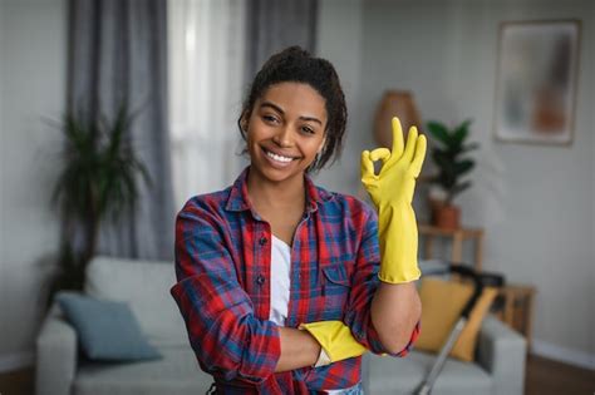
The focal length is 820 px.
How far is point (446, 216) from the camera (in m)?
4.812
